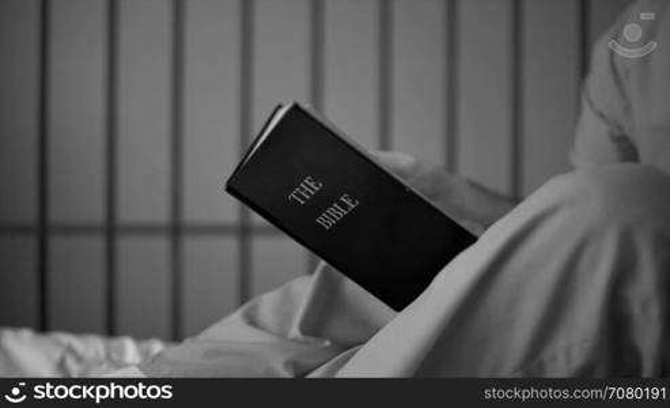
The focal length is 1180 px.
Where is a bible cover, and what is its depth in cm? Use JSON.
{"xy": [345, 207], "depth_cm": 94.3}
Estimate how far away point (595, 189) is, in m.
0.796
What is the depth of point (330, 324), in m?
1.049
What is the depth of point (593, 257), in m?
0.792
